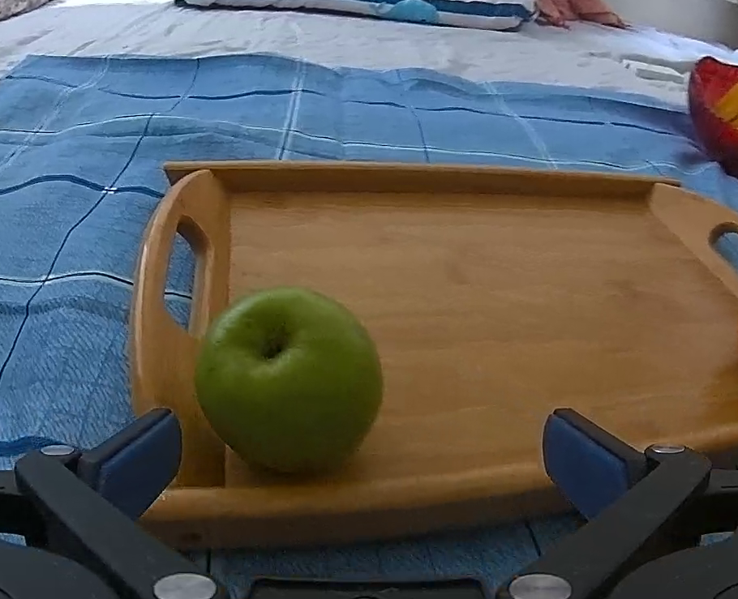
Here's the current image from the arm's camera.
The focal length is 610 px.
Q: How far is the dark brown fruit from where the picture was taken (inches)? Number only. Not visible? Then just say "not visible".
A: not visible
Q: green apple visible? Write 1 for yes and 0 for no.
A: 1
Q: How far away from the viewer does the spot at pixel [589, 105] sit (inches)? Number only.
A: 24.5
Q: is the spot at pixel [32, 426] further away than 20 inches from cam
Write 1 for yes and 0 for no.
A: 0
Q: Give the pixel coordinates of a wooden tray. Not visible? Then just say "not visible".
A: [475, 276]
